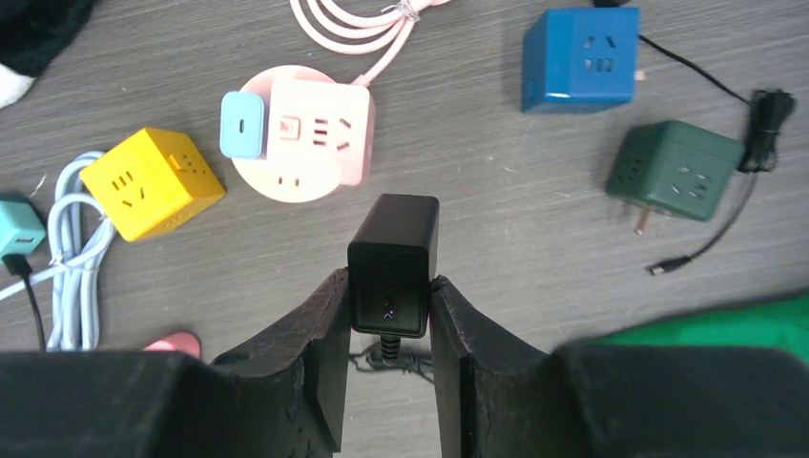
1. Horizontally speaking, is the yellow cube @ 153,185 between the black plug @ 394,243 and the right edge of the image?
No.
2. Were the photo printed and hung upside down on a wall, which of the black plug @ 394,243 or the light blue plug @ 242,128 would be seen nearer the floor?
The light blue plug.
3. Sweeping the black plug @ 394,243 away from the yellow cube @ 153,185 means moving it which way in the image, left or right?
Right.
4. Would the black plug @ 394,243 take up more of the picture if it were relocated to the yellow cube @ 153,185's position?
No.
